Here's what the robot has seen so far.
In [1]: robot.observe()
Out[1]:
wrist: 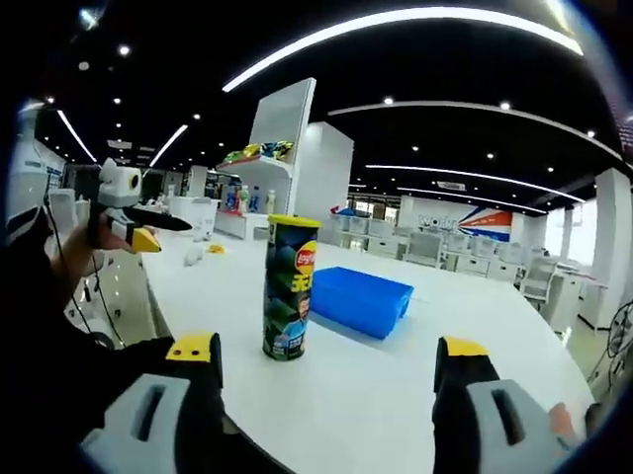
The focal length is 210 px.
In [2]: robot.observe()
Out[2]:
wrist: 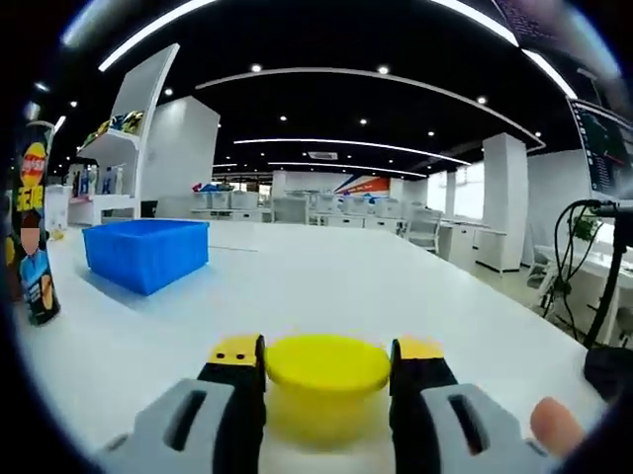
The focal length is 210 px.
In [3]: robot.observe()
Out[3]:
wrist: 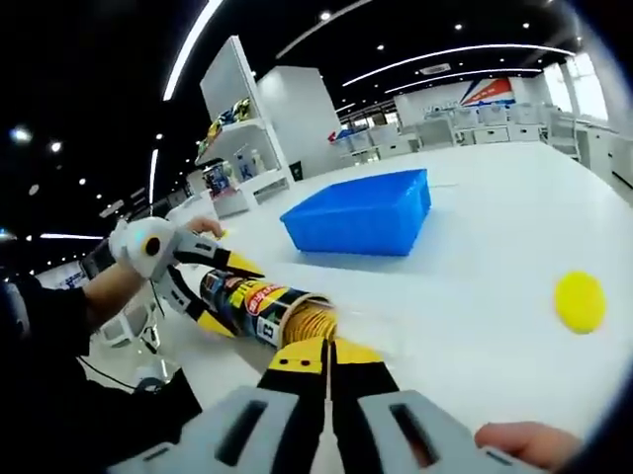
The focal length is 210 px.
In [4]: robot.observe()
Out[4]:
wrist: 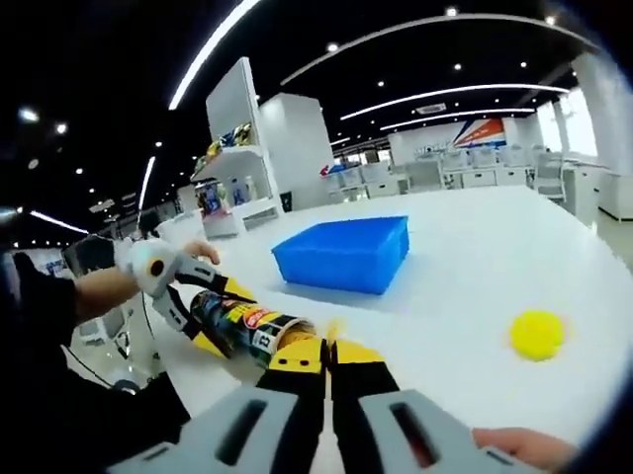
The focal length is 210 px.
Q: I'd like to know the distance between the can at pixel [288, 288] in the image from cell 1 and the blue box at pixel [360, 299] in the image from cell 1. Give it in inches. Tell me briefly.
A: ~6.9 in
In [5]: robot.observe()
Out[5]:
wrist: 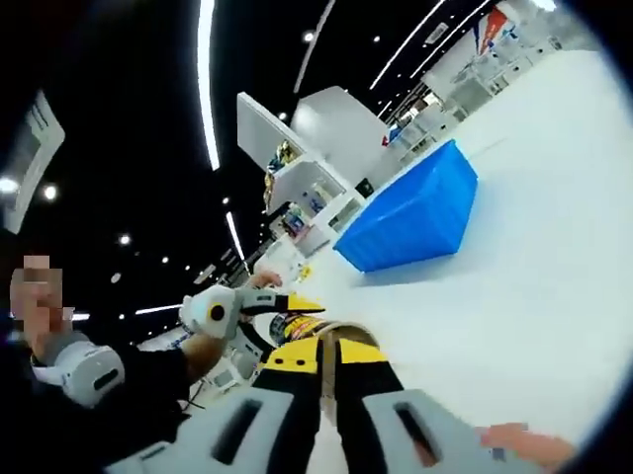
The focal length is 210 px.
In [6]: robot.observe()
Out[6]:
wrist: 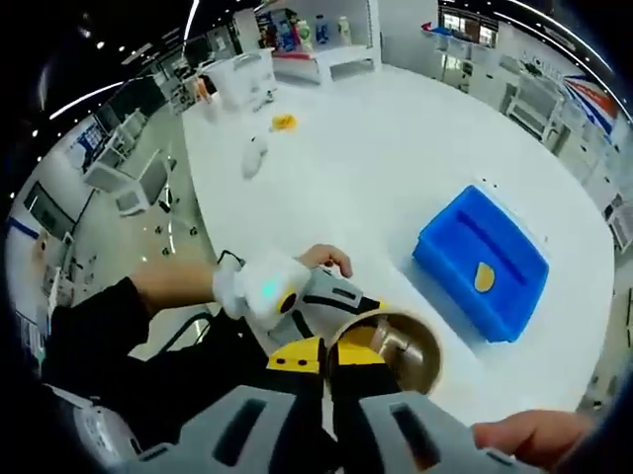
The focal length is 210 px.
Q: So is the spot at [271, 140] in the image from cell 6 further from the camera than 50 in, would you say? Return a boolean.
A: False
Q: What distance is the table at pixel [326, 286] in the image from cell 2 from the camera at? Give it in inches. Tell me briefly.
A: About 11.1 in.
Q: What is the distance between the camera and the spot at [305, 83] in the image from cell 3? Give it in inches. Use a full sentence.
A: The camera is 110.7 in from the spot at [305, 83] in the image from cell 3.
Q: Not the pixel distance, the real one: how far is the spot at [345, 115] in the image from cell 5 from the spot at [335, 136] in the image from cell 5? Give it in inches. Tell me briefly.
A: roughly 21.9 in
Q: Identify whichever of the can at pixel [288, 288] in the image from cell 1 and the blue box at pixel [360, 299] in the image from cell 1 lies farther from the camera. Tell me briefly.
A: The blue box is more distant.
